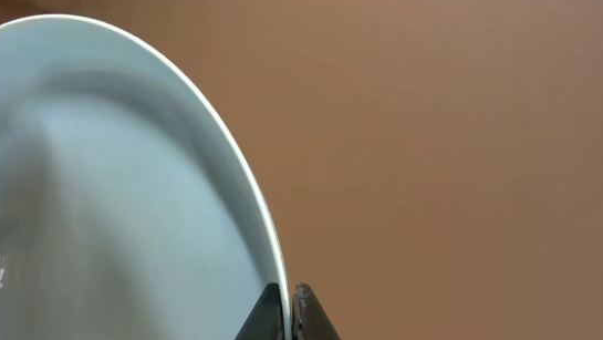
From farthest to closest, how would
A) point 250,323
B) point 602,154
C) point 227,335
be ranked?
1. point 602,154
2. point 227,335
3. point 250,323

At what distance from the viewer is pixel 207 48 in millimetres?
495

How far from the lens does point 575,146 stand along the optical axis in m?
0.336

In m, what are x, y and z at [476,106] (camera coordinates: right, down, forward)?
(0.176, -0.064, 0.367)

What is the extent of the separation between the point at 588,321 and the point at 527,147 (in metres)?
0.168

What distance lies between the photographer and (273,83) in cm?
45.6

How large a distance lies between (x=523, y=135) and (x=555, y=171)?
4.3 centimetres

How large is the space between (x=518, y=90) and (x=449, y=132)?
7.2 centimetres

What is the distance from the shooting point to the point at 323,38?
1.404 ft

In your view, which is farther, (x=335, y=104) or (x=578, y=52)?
(x=335, y=104)

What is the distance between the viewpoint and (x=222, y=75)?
1.595ft

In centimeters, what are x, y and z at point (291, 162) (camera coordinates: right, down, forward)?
(-1.3, -1.0, 45.0)

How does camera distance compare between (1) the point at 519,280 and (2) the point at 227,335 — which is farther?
(1) the point at 519,280

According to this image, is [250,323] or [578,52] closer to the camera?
[250,323]

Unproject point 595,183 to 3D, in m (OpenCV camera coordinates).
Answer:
(0.266, 0.012, 0.332)

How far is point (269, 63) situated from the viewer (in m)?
0.458

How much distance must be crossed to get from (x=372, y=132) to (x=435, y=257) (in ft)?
0.496

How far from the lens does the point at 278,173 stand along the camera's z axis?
45.8 cm

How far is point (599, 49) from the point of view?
0.326 meters

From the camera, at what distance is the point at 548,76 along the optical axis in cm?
34.2

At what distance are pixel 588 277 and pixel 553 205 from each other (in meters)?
0.071

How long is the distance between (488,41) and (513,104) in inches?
2.65

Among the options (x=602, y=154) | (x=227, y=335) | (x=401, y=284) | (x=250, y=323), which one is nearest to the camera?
(x=250, y=323)
